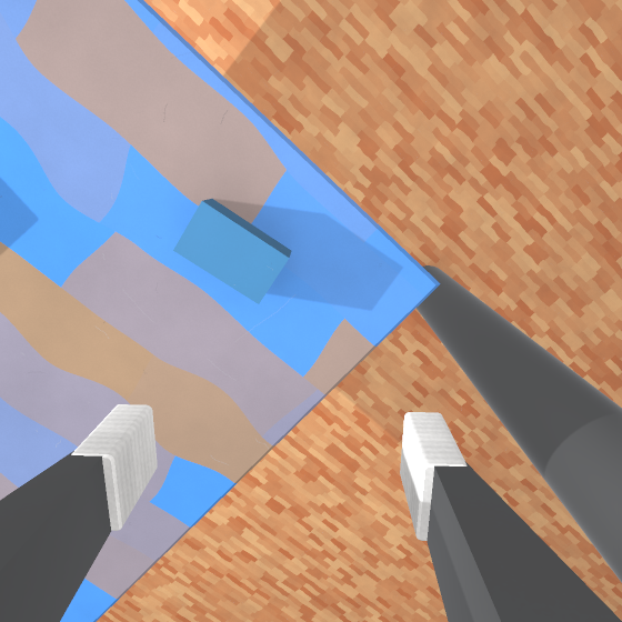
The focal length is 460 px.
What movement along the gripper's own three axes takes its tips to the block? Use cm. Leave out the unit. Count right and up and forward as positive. -3.1, 3.1, 11.2
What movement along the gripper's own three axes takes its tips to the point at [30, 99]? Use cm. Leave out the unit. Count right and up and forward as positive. -12.7, 9.9, 13.1
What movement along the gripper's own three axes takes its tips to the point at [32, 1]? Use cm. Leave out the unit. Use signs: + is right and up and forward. -11.9, 13.8, 13.0
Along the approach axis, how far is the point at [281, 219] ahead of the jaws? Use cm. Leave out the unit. 13.4
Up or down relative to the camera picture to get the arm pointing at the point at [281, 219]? up
